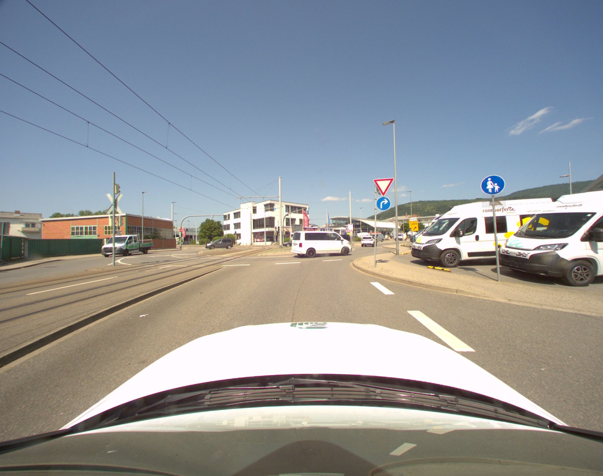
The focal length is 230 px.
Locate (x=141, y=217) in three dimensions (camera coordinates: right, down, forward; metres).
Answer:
(-27.73, -3.14, 38.17)

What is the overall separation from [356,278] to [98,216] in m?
43.0

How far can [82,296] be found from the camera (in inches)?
234

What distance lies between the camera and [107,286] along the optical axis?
7.39 m

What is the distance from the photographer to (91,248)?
2787cm

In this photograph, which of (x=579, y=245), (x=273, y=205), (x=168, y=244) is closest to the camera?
(x=579, y=245)

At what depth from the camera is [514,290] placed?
5.84 meters

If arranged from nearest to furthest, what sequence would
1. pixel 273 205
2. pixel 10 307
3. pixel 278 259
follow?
pixel 10 307
pixel 278 259
pixel 273 205

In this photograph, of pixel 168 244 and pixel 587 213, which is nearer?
pixel 587 213

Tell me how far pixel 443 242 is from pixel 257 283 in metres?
7.48

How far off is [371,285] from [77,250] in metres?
34.4

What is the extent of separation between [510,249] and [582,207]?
199cm

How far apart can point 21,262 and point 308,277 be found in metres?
25.5

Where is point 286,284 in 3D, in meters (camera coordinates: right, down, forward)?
(-0.65, 1.56, 7.53)

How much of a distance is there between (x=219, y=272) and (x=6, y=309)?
19.7 feet

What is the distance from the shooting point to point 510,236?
7.85 meters

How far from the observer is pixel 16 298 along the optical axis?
5.81m

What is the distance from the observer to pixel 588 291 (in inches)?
224

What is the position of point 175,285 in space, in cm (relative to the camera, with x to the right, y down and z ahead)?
(-430, 161, 745)

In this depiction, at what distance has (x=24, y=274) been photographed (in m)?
11.3

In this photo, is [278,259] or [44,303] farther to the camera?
[278,259]

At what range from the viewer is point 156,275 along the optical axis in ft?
31.8

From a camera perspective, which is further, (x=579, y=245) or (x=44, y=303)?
(x=579, y=245)
